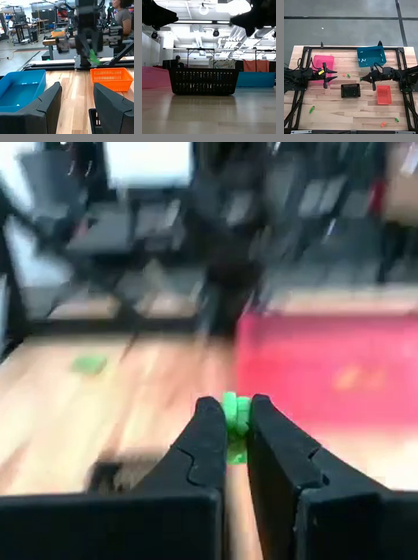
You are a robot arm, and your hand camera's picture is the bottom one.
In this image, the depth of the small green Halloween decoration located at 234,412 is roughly 9.7 centimetres.
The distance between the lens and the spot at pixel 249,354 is 57.2 centimetres.
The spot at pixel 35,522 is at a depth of 3.5 centimetres.
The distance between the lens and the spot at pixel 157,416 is 45.7 centimetres.
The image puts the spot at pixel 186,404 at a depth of 47.7 centimetres.
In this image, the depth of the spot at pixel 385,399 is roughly 39.5 centimetres.
